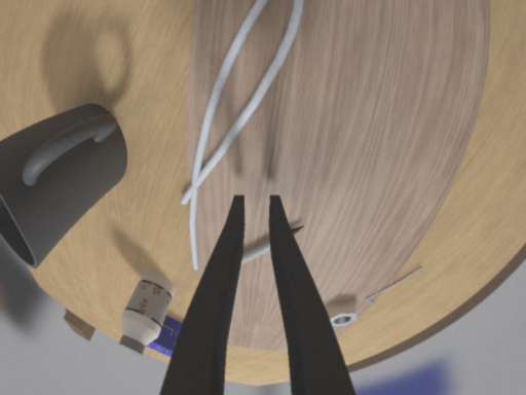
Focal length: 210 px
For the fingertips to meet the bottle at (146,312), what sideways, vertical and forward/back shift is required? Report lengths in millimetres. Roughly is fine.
128 millimeters to the left, 130 millimeters down and 13 millimeters back
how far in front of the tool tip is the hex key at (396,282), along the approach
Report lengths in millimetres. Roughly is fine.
About 14 millimeters
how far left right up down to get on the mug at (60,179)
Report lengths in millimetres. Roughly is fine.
116 millimeters to the left and 44 millimeters up
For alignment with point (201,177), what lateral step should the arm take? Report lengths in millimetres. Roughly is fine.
41 millimeters to the left
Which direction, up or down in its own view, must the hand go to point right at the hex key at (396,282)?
Down
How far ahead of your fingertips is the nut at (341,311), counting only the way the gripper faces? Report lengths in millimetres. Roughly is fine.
About 7 millimeters
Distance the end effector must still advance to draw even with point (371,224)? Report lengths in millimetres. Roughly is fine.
About 19 millimeters
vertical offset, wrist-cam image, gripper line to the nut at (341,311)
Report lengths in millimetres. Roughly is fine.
157 millimeters down
